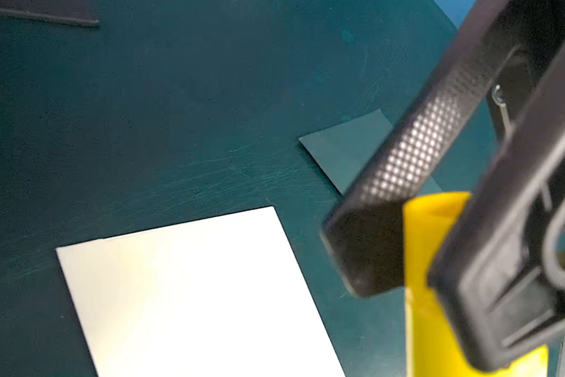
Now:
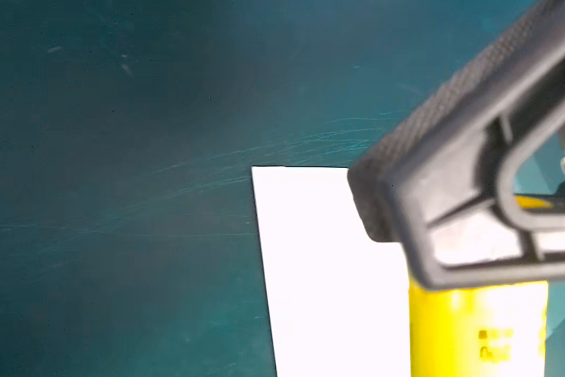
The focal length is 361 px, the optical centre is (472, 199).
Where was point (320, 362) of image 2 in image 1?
out of view
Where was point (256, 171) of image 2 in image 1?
[62, 252]
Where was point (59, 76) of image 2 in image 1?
out of view
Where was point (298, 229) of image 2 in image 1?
[138, 305]
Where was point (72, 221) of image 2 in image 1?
out of view
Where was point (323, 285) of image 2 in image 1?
[183, 361]
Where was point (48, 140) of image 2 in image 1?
out of view
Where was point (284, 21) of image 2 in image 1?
[78, 66]
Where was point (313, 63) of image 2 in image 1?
[129, 109]
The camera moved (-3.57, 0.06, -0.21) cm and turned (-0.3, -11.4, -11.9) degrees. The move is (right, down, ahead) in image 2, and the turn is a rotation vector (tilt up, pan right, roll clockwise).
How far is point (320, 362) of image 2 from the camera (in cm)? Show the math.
Same point in image 1: out of view, so can't triangulate
Depth by eye ≈ 21.6 cm
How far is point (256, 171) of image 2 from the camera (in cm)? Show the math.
Same point in image 1: (62, 252)
Lens distortion: small
Corrected for the turn = (62, 252) rotated by (0.3, 11.4, 11.9) degrees = (196, 177)
Disparity in x = 196 - 256 = -60 px
Pixels from centre = 196 - 472 = -276 px
Depth = (focal length · move right - pixels from centre · move ahead) / disparity = (361 · (-3.57) - (-276) · (-0.21)) / (-60) = (-1288.77 - 57.96) / (-60) = -1346.73 / (-60) = 22.4 cm
